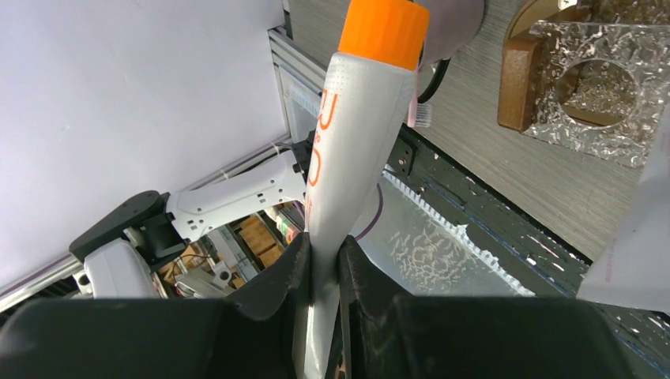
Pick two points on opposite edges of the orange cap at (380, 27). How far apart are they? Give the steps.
Real span ≈ 2.5 cm
Edges: (346, 19), (423, 39)
Span in the image = √((423 - 346)² + (39 - 19)²) = 80 px
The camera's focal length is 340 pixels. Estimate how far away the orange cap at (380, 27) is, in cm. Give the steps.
Distance from the camera = focal length · real span / span in the image = 340 · 2.5 / 80 = 10.6 cm
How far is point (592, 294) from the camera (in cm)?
12.6
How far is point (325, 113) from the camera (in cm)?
11.7
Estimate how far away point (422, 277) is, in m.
0.698
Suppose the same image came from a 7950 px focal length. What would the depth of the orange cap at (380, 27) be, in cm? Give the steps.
Distance from the camera = focal length · real span / span in the image = 7950 · 2.5 / 80 = 248.4 cm
